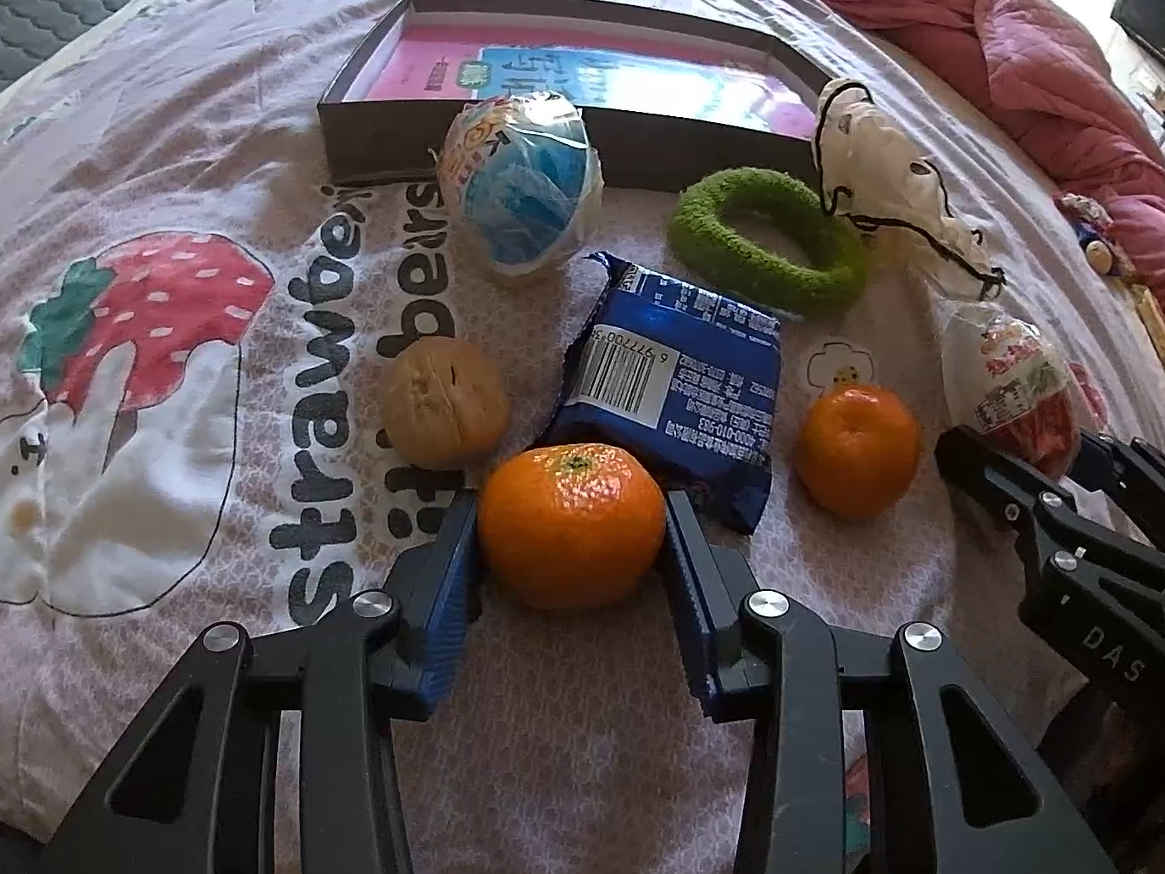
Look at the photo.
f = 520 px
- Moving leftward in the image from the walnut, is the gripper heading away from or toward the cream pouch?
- Away from.
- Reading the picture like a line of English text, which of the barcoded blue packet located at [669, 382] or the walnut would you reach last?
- The barcoded blue packet.
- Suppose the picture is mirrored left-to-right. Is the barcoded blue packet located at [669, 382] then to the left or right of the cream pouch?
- Right.
